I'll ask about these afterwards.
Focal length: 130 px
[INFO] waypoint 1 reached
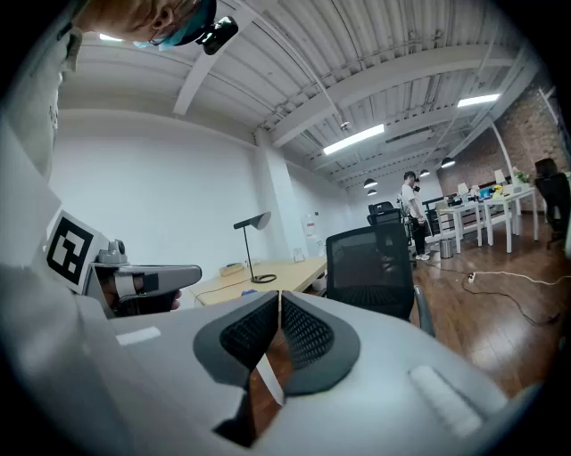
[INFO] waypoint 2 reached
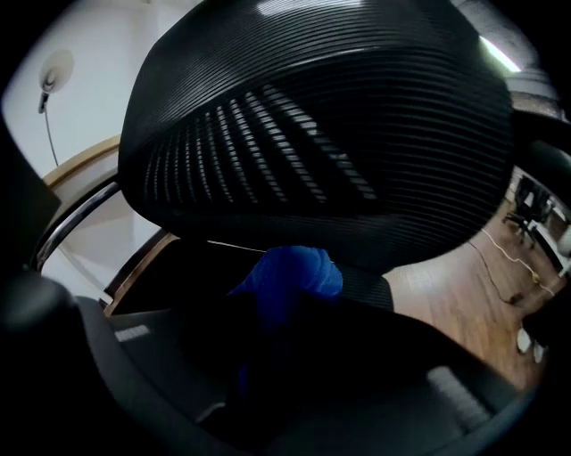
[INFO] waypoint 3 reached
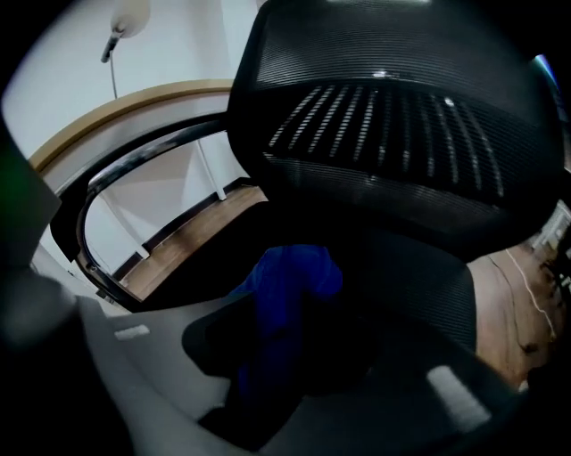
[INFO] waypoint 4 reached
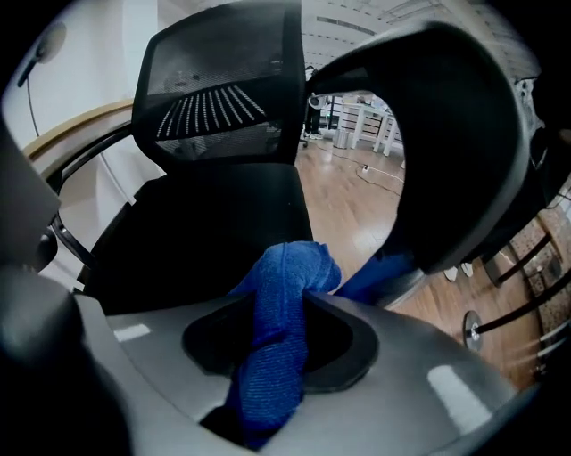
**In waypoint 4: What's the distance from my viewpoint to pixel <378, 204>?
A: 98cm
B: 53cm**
A

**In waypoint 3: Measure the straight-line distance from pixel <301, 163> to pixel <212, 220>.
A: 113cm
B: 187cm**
A

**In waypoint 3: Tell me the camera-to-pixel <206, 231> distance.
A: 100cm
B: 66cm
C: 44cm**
A

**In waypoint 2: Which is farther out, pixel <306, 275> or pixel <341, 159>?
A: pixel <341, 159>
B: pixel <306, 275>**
B

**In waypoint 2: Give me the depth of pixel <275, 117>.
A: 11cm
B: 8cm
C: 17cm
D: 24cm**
B

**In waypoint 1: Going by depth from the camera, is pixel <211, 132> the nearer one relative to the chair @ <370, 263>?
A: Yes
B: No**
B

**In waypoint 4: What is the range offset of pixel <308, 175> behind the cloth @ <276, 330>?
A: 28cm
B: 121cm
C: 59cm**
B

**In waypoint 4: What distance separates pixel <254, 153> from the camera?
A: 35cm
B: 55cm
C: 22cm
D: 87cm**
A

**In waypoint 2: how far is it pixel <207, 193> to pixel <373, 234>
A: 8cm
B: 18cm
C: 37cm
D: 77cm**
B

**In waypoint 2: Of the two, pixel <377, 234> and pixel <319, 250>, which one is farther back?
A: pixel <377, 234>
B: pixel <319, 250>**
B

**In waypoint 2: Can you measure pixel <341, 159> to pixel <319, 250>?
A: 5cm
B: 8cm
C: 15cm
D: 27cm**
B

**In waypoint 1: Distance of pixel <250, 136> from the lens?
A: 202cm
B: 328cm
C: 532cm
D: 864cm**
A

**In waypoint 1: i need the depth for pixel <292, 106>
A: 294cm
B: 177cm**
B

